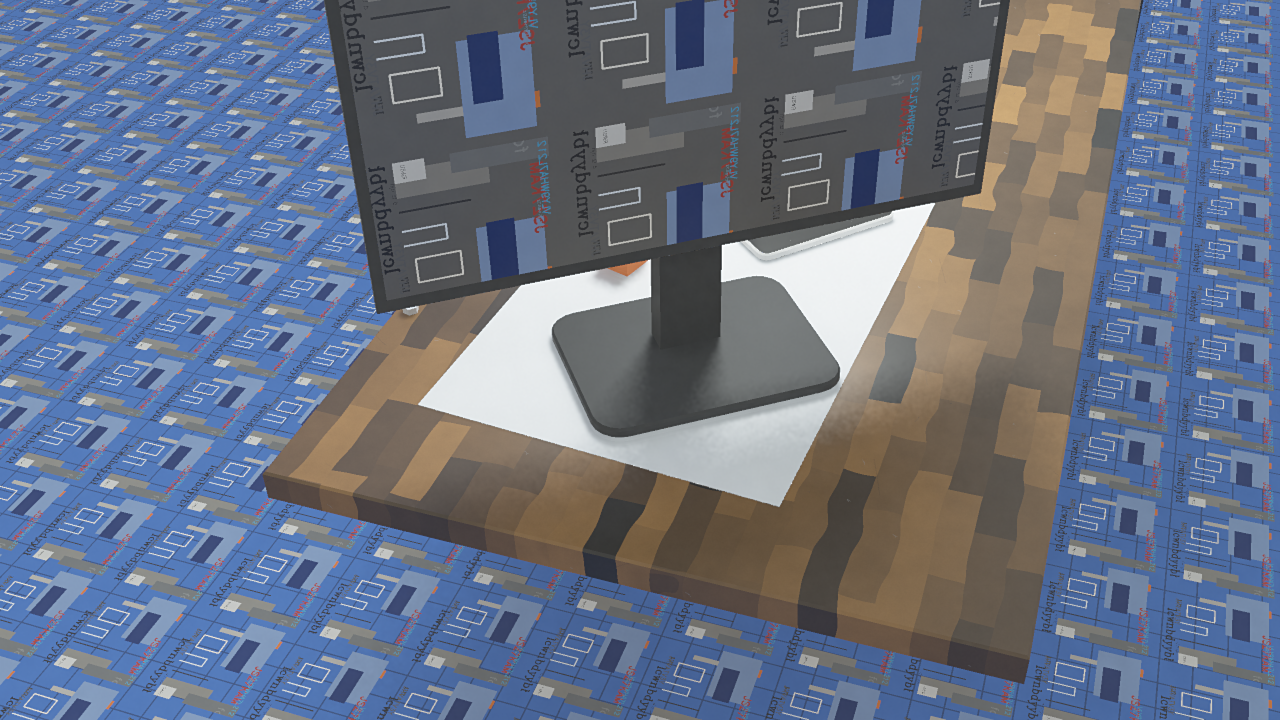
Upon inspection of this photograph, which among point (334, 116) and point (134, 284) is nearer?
point (134, 284)

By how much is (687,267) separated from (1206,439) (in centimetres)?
143.0

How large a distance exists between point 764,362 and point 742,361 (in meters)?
0.019

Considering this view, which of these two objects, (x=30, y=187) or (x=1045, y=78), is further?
(x=30, y=187)

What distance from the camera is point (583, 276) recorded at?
1.324 m

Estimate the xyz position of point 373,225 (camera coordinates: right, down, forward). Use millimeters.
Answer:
(-198, -100, 1045)

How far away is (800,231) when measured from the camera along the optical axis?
1.363 meters

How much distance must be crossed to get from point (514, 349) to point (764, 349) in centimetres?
21.9

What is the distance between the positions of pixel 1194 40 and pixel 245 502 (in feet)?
8.255

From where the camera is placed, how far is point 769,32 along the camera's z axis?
1.054m

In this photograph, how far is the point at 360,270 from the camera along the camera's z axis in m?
2.715

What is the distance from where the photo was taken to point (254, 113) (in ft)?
10.582

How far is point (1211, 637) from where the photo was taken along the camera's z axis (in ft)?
6.428

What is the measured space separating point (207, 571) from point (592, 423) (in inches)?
45.42

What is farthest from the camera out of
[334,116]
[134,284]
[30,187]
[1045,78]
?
[334,116]

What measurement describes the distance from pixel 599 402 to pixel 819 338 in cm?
20.7

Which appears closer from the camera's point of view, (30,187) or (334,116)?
(30,187)

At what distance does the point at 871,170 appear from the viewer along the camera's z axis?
3.809 feet

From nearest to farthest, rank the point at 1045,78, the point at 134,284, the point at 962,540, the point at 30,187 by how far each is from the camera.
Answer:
1. the point at 962,540
2. the point at 1045,78
3. the point at 134,284
4. the point at 30,187

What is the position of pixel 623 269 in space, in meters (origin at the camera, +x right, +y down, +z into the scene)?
(-0.015, -0.085, 1.320)

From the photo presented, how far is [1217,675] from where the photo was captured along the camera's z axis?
75.09 inches

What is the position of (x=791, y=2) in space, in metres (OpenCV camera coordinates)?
(0.112, -0.265, 1.045)

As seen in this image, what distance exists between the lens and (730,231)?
3.781ft
